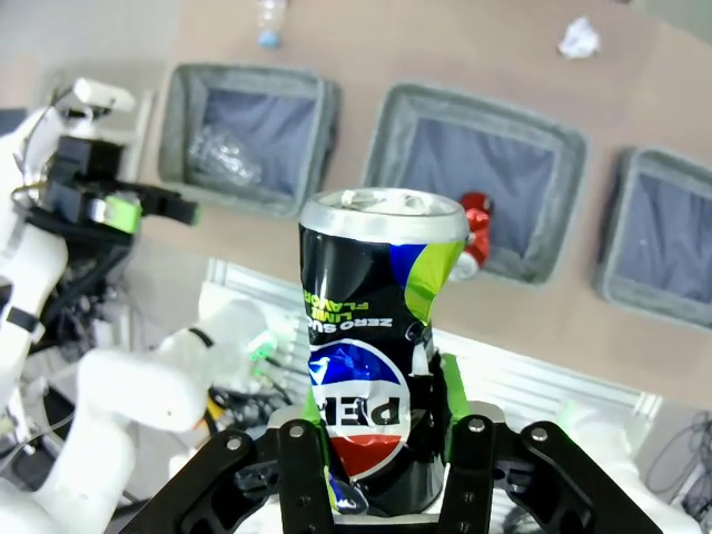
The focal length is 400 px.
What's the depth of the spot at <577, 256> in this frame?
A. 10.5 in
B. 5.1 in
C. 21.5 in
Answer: C. 21.5 in
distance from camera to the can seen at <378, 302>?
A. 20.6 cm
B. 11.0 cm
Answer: B. 11.0 cm
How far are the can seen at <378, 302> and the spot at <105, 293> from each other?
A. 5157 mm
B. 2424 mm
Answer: B. 2424 mm
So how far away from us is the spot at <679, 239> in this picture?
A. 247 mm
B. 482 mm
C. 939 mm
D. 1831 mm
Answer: B. 482 mm
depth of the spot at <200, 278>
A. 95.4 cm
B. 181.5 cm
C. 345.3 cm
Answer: B. 181.5 cm
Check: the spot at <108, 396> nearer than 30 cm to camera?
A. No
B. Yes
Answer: A. No
